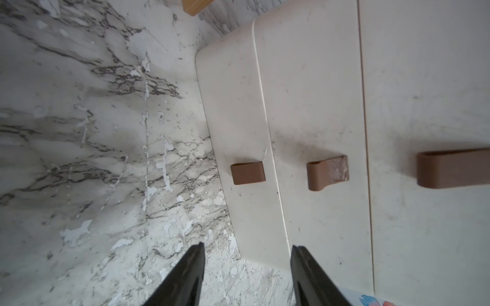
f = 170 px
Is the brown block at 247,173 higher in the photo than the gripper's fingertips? Yes.
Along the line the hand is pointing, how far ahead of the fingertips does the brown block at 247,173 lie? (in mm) 95 mm.
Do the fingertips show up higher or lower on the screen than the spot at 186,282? Higher.
